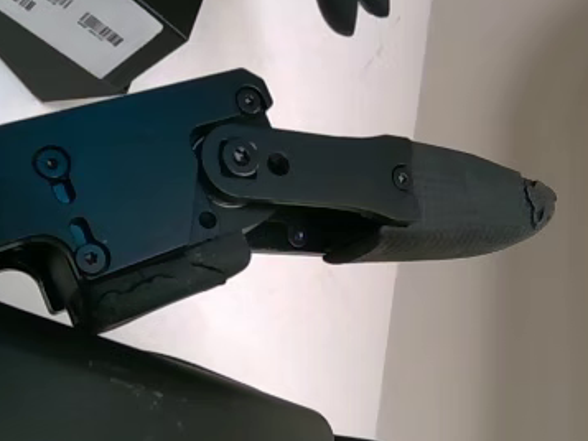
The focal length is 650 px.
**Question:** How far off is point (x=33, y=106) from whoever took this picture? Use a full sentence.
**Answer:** Looking through the camera, point (x=33, y=106) is about 0.22 meters away.

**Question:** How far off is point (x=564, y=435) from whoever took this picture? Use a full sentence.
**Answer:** Looking through the camera, point (x=564, y=435) is about 0.62 meters away.

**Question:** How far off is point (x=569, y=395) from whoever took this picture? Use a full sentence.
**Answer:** Looking through the camera, point (x=569, y=395) is about 0.63 meters away.

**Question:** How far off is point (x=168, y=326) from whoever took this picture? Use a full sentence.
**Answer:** Looking through the camera, point (x=168, y=326) is about 0.29 meters away.

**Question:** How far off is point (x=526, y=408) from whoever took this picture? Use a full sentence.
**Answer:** Looking through the camera, point (x=526, y=408) is about 0.64 meters away.

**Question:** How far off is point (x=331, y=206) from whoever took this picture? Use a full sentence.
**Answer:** Looking through the camera, point (x=331, y=206) is about 0.10 meters away.

